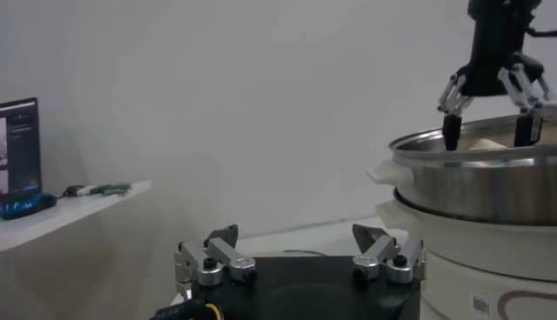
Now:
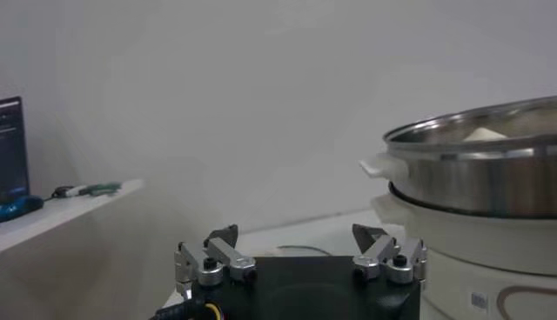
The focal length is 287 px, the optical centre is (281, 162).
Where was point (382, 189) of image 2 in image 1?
[387, 195]
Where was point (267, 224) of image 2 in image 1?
[271, 229]
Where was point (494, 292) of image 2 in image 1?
[496, 297]
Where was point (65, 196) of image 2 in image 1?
[76, 195]
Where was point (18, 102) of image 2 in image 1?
[34, 102]
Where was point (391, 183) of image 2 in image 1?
[396, 189]
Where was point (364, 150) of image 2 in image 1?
[368, 158]
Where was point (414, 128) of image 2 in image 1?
[419, 137]
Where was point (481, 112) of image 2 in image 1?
[484, 124]
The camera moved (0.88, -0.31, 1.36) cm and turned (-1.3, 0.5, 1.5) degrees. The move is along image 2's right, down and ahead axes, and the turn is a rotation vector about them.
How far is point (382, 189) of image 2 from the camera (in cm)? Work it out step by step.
Match in image 1: (387, 195)
Lens distortion: small
Without the rotation = (387, 195) rotated by (1.3, -0.5, -1.5) degrees = (385, 186)
Disparity in x = 385 - 382 = 3 px, too small to triangulate
Depth by eye ≈ 72.8 cm
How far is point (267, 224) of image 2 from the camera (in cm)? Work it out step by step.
Match in image 1: (271, 229)
Lens distortion: small
Without the rotation = (271, 229) rotated by (1.3, -0.5, -1.5) degrees = (270, 222)
Disparity in x = 270 - 267 = 3 px, too small to triangulate
Depth by eye ≈ 76.1 cm
